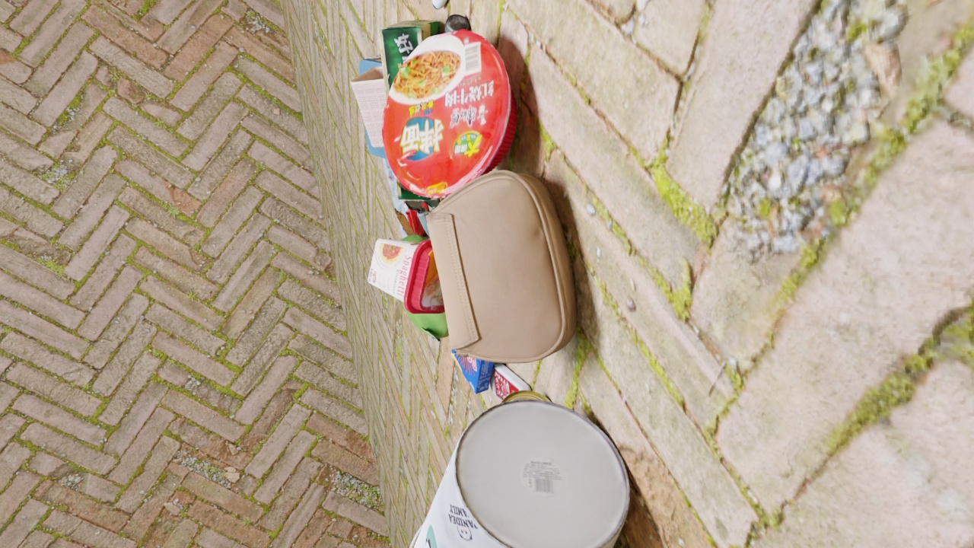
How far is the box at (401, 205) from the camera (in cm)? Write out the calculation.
Endpoints: (382, 158), (422, 239)
Physical size ≈ 17.1 cm
Size in the image = √((422 - 382)² + (239 - 158)²) = 90 px
Focal length ≈ 700 px
Depth = focal length × physical size / size in the image = 700 × 17.1 / 90 = 133.0 cm
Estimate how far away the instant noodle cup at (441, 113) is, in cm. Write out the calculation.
Endpoints: (447, 32), (446, 196)
Physical size ≈ 19.2 cm
Size in the image = √((447 - 446)² + (196 - 32)²) = 164 px
Depth = focal length × physical size / size in the image = 700 × 19.2 / 164 = 82.0 cm
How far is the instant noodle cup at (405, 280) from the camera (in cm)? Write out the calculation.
Endpoints: (367, 279), (438, 279)
Physical size ≈ 11.3 cm
Size in the image = 438 - 367 = 71 px
Depth = focal length × physical size / size in the image = 700 × 11.3 / 71 = 111.4 cm
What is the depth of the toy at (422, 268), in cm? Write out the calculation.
Endpoints: (412, 210), (434, 338)
Physical size ≈ 23.2 cm
Size in the image = √((434 - 412)² + (338 - 210)²) = 130 px
Depth = focal length × physical size / size in the image = 700 × 23.2 / 130 = 124.9 cm
